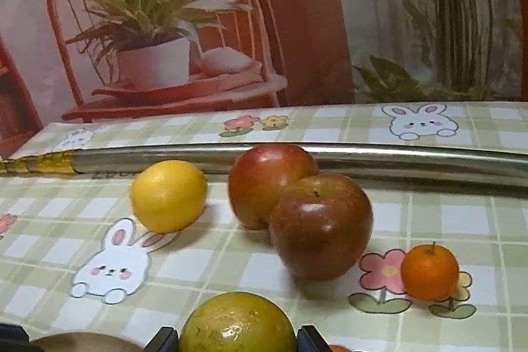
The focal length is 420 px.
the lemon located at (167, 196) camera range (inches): 12.3
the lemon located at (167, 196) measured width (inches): 2.4
